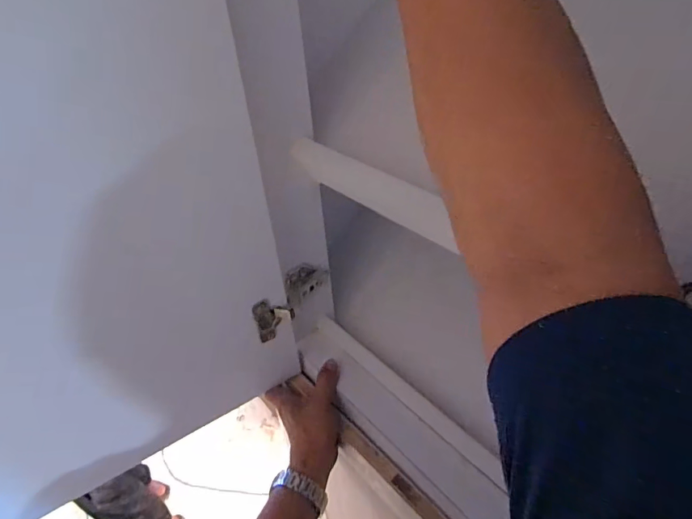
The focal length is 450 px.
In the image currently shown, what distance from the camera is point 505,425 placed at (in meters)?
0.20

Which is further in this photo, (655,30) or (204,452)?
(204,452)

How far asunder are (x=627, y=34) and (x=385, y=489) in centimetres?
52.4

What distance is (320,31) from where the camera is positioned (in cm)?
43.4

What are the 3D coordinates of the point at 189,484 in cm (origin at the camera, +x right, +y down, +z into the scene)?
(-86.4, 123.7, 244.5)

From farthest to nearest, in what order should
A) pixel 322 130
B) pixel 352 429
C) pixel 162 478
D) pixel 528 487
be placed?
pixel 162 478 > pixel 352 429 > pixel 322 130 > pixel 528 487

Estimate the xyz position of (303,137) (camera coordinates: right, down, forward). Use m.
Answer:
(-0.047, -0.131, 0.482)

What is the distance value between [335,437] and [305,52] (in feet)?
1.41

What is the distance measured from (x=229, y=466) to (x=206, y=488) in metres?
0.16

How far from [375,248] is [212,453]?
2.37 meters

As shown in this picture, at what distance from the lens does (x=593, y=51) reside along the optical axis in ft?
1.53

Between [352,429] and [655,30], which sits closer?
[655,30]

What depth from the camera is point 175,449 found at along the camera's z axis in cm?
254.9

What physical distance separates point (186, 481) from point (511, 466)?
2694mm

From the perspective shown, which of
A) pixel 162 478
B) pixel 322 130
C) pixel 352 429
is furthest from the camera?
pixel 162 478

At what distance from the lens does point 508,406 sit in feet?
0.68

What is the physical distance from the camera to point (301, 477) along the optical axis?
49.1 centimetres

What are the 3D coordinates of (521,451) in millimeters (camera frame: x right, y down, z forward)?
(77, 85, 201)

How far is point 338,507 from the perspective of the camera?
2.383 feet

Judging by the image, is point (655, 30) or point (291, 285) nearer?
point (655, 30)

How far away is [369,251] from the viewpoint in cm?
67.1

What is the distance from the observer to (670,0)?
413mm

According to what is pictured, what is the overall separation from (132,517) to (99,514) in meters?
0.20
